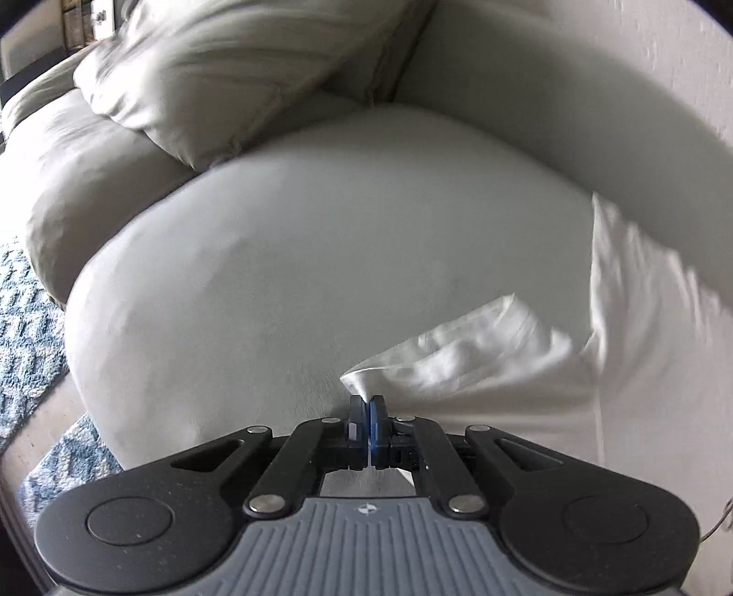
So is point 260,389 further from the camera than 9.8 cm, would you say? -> Yes.
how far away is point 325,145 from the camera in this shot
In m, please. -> Its depth is about 0.39 m.
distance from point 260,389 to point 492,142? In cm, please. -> Roughly 51 cm in a straight line.
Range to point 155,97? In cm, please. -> Roughly 33 cm from the viewpoint.
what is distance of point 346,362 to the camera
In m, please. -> 0.21 m, roughly.
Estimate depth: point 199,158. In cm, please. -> About 37 cm from the camera.
